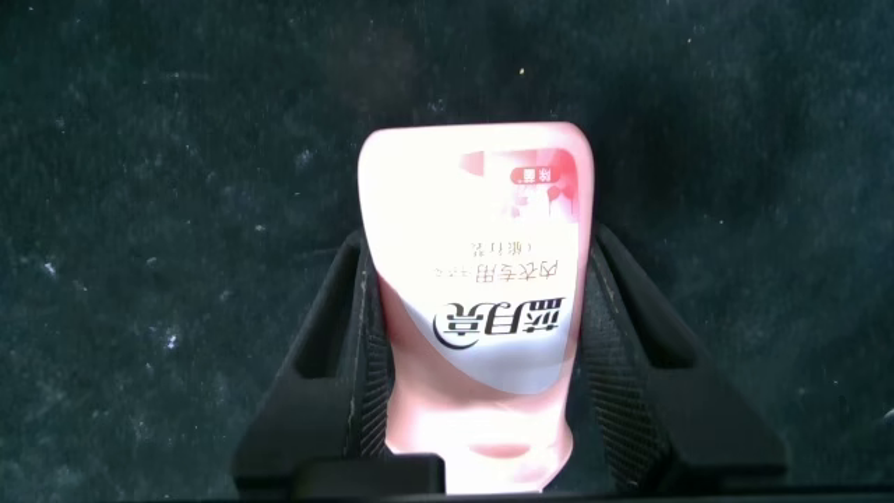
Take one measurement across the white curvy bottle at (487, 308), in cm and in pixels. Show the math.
Physical size ≈ 4.3 cm
Opposite edges: (383, 308), (580, 308)
Size in the image = 580 - 383 = 197 px
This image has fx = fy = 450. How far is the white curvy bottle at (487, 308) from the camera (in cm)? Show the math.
Depth = focal length × physical size / size in the image = 450 × 4.3 / 197 = 9.8 cm
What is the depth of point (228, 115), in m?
0.106
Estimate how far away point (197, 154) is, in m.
0.108
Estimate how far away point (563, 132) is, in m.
0.091
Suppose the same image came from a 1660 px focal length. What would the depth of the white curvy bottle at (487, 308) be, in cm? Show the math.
Depth = focal length × physical size / size in the image = 1660 × 4.3 / 197 = 36.2 cm
